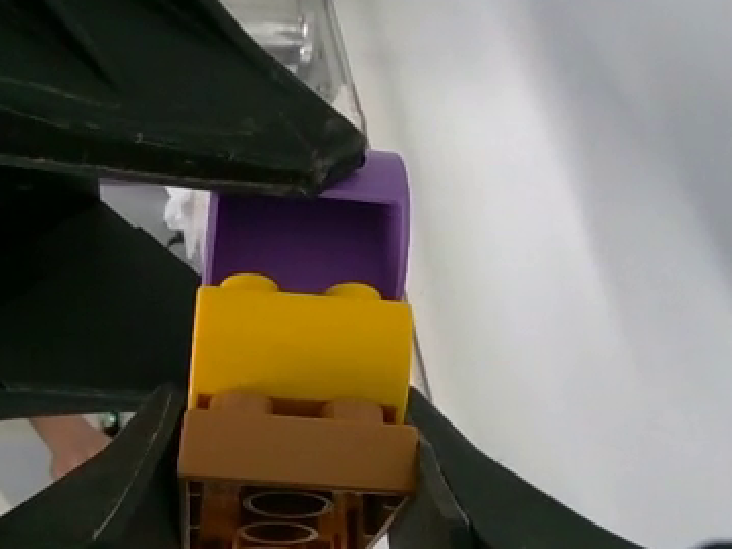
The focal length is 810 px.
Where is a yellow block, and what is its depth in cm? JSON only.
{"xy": [300, 339], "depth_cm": 11.4}
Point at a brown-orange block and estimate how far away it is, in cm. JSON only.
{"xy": [292, 454], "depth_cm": 10.6}
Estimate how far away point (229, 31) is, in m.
0.13
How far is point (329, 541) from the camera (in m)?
0.14
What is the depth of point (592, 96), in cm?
29.4
